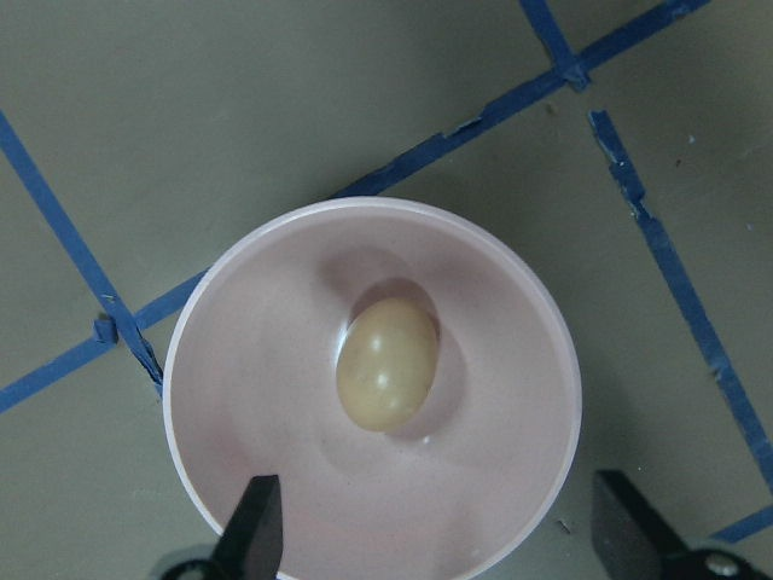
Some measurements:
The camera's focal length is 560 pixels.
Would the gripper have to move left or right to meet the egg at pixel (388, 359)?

Left

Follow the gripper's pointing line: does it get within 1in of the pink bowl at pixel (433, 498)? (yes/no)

No

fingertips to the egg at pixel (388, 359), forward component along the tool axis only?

Around 7cm

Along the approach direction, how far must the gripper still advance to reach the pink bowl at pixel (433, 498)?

Around 8cm

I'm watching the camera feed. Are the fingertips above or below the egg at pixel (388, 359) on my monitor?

Below

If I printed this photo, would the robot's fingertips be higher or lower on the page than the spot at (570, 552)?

Higher

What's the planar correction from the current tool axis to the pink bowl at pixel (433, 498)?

Right by 1cm, down by 4cm

